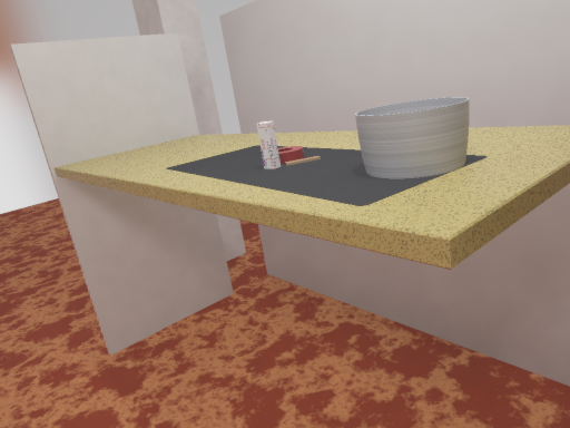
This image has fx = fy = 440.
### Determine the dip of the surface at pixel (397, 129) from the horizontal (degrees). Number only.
88

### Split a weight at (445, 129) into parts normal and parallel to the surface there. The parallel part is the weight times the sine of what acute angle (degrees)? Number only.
87

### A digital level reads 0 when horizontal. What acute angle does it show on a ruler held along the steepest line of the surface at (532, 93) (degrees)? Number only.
90

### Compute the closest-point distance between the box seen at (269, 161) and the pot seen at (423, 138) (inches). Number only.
6.5

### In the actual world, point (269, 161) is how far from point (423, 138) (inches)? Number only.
11.4

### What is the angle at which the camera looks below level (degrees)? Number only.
17

